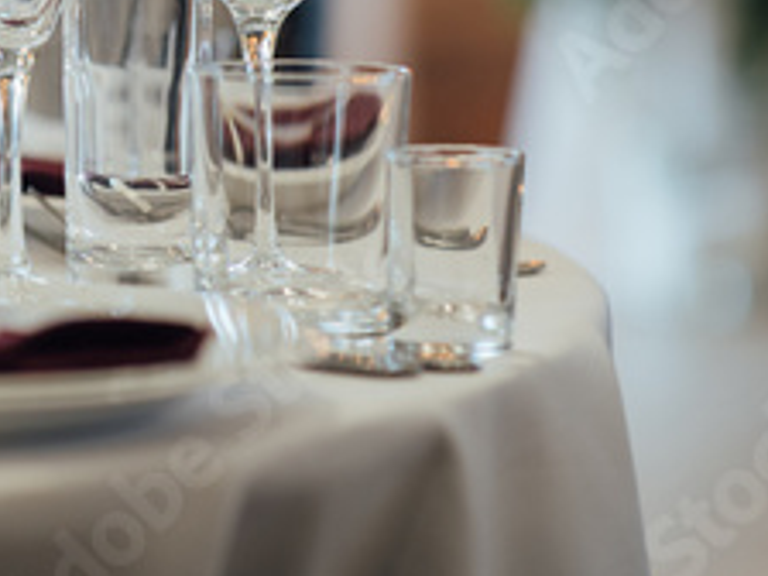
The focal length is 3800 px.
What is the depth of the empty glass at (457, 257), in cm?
137.9
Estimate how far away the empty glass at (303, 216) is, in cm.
141.5
